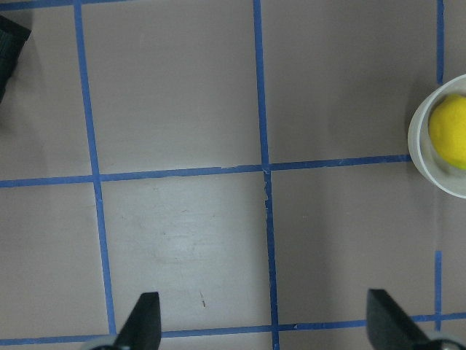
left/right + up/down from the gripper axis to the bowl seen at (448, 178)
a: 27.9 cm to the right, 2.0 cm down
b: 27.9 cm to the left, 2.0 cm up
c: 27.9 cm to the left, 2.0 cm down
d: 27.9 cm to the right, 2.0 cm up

d

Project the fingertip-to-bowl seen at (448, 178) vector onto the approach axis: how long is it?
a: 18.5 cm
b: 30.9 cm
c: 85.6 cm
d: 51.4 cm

b

